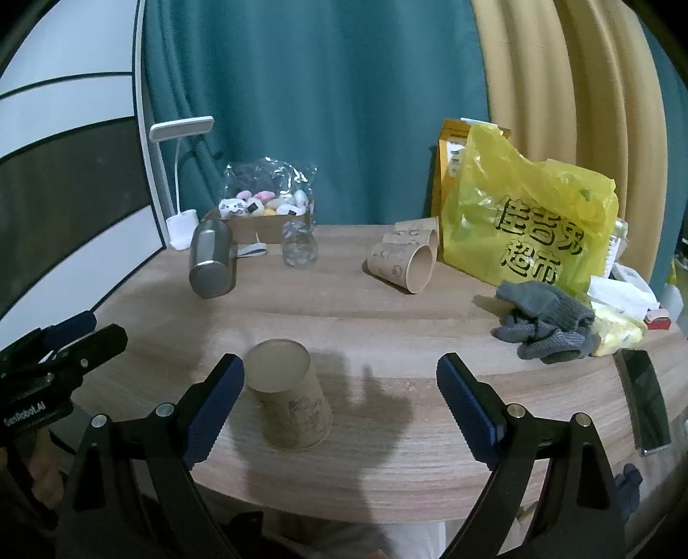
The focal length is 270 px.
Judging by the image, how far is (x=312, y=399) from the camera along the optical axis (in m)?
0.18

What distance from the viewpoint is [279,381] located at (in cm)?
16.6

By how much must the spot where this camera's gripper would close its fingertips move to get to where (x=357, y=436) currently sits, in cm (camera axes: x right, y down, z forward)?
(1.4, 9.8, 7.3)

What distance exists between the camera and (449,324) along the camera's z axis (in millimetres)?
314

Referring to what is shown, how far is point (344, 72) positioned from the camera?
0.44 metres

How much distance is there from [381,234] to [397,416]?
42.6 centimetres

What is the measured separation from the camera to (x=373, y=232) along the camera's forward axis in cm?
58.3

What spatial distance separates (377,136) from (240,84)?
1.116 ft

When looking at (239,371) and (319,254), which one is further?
(319,254)

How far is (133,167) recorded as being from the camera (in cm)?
43.8

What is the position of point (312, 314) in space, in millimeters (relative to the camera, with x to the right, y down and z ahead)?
(-37, 44, 351)

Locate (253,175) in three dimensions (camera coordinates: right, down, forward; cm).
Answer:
(-19.3, -23.6, 53.9)

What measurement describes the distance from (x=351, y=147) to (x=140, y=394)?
1.973ft

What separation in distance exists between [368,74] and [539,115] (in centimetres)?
39.8

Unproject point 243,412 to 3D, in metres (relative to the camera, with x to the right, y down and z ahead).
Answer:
(-0.095, 0.128, 0.224)

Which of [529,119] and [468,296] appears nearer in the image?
[468,296]

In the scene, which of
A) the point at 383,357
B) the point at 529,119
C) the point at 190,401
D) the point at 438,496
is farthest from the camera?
the point at 529,119

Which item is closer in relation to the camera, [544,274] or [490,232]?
[544,274]

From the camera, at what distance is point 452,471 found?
161 millimetres

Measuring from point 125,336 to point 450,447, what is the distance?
26.0cm

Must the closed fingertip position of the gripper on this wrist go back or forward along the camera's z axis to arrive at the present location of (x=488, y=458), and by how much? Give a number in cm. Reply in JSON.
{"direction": "back", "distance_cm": 7.1}

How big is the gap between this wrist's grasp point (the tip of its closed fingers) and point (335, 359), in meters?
0.16

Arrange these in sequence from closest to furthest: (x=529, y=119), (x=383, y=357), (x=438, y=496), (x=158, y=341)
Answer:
(x=438, y=496) → (x=383, y=357) → (x=158, y=341) → (x=529, y=119)

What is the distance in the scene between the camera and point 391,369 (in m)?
0.26

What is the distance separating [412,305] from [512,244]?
0.19 m

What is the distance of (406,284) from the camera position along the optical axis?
0.35m

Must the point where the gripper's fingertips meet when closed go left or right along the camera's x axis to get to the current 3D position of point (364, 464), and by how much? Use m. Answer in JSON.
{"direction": "right", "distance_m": 0.019}
